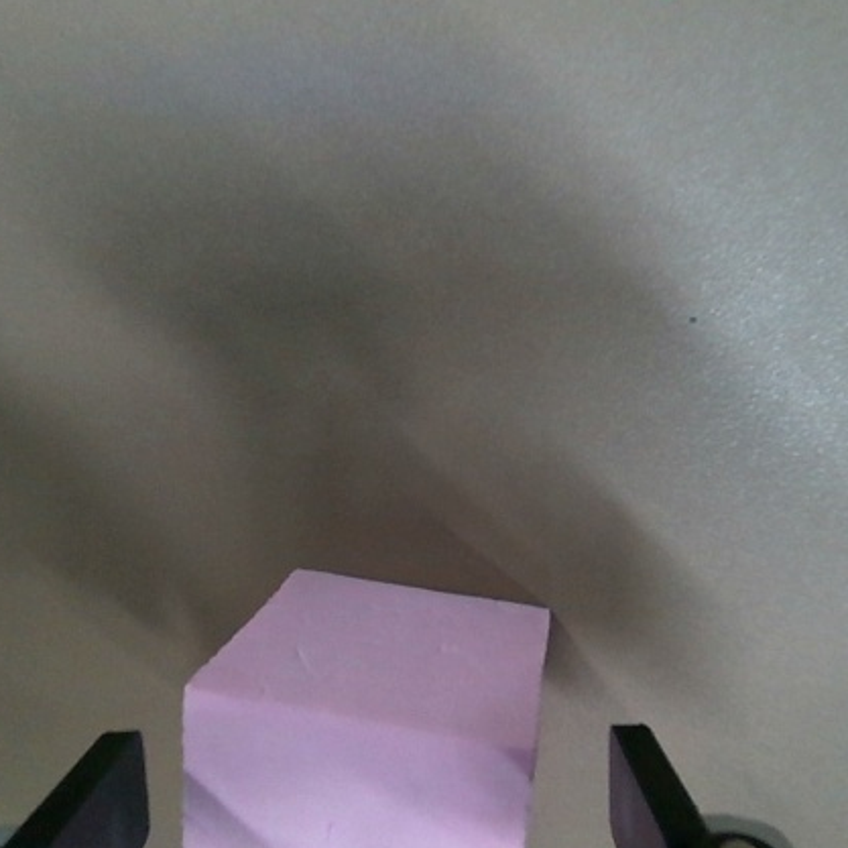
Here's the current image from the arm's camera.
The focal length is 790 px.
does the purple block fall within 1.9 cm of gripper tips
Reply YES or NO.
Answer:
NO
